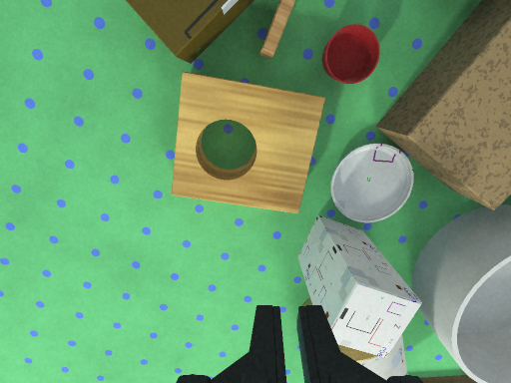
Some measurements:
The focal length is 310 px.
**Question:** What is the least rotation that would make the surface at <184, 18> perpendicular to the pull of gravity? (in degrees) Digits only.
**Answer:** 0

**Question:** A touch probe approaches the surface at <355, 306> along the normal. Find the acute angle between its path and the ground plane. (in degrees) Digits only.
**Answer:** 90

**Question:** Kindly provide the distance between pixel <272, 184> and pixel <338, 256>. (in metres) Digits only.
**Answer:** 0.061

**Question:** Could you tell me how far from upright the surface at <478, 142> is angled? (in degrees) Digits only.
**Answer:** 90

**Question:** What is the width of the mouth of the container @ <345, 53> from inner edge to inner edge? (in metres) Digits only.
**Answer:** 0.031

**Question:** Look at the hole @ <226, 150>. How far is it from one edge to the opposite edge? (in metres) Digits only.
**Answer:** 0.039

